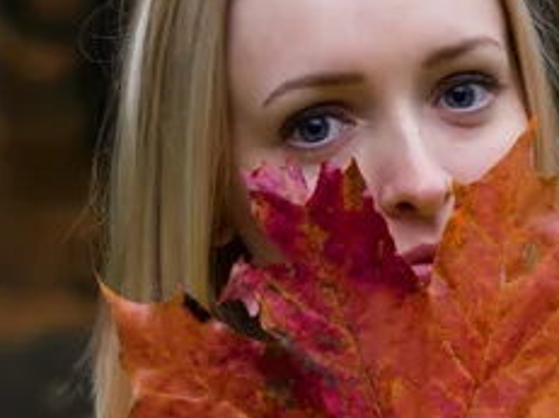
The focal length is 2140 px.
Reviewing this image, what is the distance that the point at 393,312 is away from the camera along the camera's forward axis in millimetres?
1350

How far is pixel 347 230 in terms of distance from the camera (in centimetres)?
132

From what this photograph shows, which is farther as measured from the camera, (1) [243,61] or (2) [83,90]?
(2) [83,90]

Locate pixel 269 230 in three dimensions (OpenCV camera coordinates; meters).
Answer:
(-0.01, 0.01, 1.34)

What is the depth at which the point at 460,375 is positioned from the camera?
1.37 metres

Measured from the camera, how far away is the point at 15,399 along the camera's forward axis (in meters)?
6.29

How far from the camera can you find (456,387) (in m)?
1.37

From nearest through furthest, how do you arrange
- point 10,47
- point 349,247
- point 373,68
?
point 349,247
point 373,68
point 10,47

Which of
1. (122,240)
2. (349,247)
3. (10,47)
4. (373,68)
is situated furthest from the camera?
(10,47)

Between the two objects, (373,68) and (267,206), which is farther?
(373,68)

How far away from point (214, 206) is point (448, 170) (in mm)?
245

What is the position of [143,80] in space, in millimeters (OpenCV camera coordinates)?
(-122, -116, 1934)

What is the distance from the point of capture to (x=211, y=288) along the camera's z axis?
191cm

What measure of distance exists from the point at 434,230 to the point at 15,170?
10.3 metres

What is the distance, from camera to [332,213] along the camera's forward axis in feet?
4.34

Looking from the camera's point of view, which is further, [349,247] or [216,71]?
[216,71]

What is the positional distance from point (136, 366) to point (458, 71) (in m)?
0.51

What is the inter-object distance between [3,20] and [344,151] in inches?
382

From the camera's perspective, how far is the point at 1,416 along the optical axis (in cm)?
622

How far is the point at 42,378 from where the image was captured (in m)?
6.36

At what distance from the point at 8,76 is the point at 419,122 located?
9.75 m

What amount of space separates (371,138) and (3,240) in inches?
375

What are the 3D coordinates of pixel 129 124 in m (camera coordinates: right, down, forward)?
(-0.14, -0.08, 1.99)
